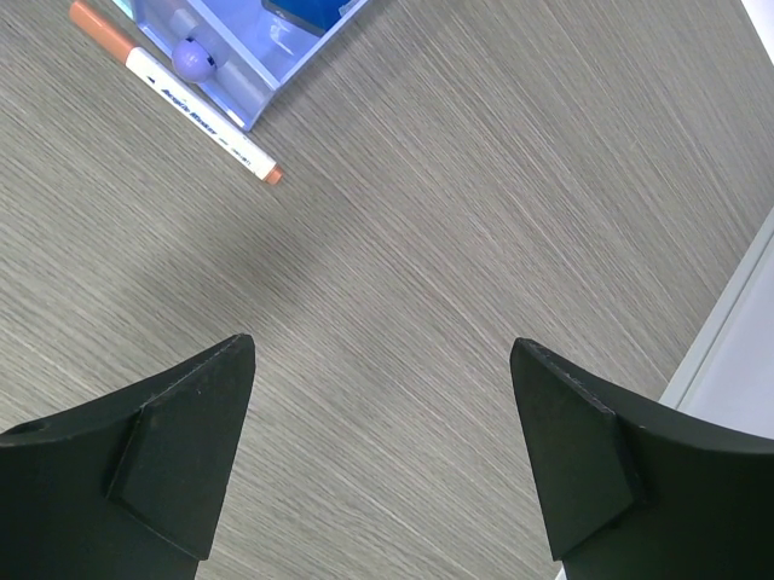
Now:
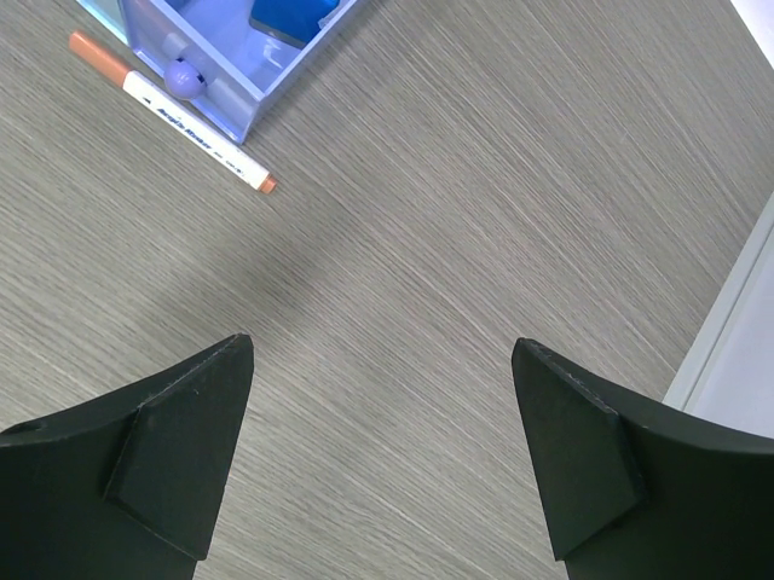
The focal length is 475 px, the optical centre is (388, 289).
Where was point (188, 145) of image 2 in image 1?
[192, 129]
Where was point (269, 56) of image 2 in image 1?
[276, 38]
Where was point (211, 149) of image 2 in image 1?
[216, 135]
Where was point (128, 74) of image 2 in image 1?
[132, 50]
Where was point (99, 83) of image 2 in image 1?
[100, 58]
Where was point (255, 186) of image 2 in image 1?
[261, 176]
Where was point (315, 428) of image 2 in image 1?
[310, 427]
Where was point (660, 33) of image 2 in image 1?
[676, 40]
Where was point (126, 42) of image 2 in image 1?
[131, 16]
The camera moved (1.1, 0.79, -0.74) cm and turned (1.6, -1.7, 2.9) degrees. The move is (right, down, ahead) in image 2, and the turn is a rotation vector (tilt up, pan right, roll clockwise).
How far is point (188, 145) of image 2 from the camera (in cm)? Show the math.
In image 1: (192, 129)
Lens distortion: small
Corrected for the turn = (192, 129) rotated by (-1.6, 1.7, -2.9) degrees = (203, 155)
Disparity in x = 203 − 188 = 15 px
Pixels from centre = 203 − 388 = -185 px
Depth = (focal length × move right − pixels from centre × move ahead) / disparity = (475 × 1.1 − (-185) × (-0.74)) / 15 = (522.5 − 136.9) / 15 = 385.6 / 15 = 25.7 cm
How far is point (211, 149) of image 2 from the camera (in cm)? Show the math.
In image 1: (216, 135)
Lens distortion: small
Corrected for the turn = (216, 135) rotated by (-1.6, 1.7, -2.9) degrees = (226, 159)
Disparity in x = 226 − 211 = 15 px
Pixels from centre = 226 − 388 = -162 px
Depth = (focal length × move right − pixels from centre × move ahead) / disparity = (475 × 1.1 − (-162) × (-0.74)) / 15 = (522.5 − 119.88) / 15 = 402.62 / 15 = 26.8 cm
